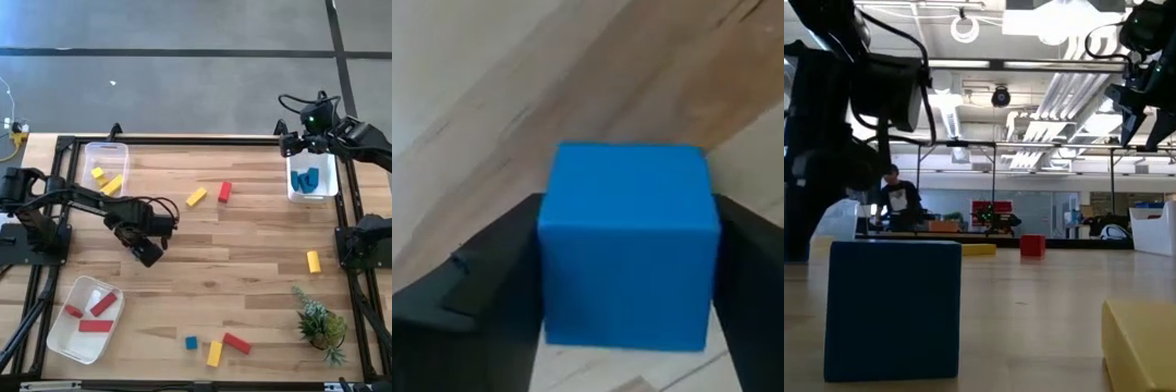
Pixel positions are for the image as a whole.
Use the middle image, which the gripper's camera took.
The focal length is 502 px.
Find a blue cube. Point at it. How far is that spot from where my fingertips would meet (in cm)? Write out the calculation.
Where the fingertips would meet: pixel (634, 220), depth ≈ 11.0 cm
Blue cube: pixel (629, 243), depth ≈ 8.5 cm
Ahead = object depth - fingertip depth = 8.5 - 11.0 = -2.5 cm
Right of the fingertips ≈ -0.3 cm
Down from the fingertips ≈ 0.0 cm
Distance = √(ahead² + right² + down²) = √((-2.5)² + (-0.3)² + 0.0²) = 2.5 cm
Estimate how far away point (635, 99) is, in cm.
10.5
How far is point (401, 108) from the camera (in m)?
0.11
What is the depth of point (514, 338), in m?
0.07
